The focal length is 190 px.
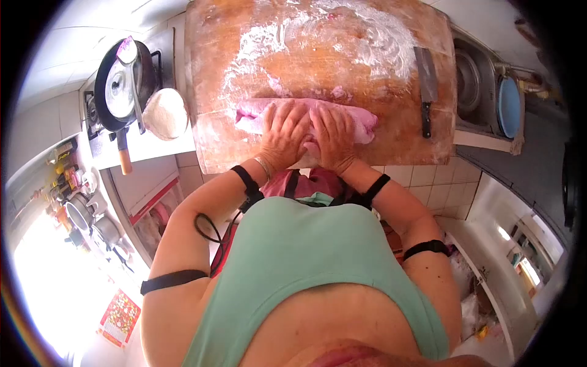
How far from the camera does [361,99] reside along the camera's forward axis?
1.439ft

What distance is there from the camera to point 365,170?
1.409 feet

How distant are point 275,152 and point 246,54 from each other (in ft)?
0.91

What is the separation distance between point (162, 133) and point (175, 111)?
2.98 inches

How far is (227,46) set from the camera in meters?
0.38

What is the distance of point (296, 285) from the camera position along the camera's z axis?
174mm

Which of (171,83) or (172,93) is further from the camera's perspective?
(171,83)

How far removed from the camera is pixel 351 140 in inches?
16.52

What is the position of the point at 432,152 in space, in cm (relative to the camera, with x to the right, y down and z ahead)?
(47.1, -10.9, 49.2)

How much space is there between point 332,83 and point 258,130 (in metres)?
0.23

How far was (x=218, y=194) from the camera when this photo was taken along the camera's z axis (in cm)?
34.0

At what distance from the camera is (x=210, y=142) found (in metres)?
0.50

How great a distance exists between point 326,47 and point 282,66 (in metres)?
0.13

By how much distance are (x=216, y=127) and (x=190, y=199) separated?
0.26 metres

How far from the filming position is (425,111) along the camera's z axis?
0.42 metres

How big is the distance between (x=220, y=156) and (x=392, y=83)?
53.6 cm

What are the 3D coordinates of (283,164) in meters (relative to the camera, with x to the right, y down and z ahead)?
(-0.019, -0.047, 0.442)

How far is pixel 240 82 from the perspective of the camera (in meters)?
0.43

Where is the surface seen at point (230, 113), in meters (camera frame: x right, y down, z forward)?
(-0.167, -0.194, 0.465)
